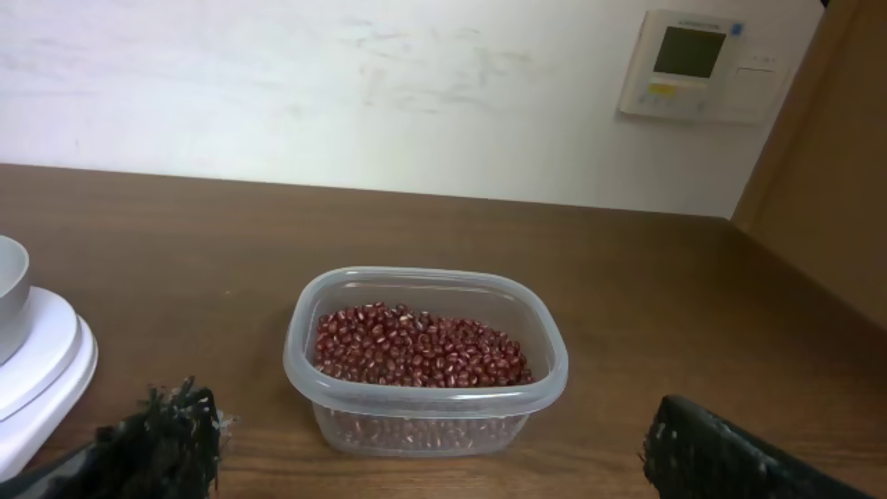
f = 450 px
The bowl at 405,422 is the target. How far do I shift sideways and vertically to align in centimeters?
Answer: Left by 1.9 cm, down by 11.4 cm
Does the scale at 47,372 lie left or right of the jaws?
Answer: Left
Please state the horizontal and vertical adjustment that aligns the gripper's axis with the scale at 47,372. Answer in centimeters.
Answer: Left by 22.3 cm, down by 9.7 cm
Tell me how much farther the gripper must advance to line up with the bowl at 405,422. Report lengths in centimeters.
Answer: ~11.0 cm
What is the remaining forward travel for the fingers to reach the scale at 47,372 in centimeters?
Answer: ~12.7 cm
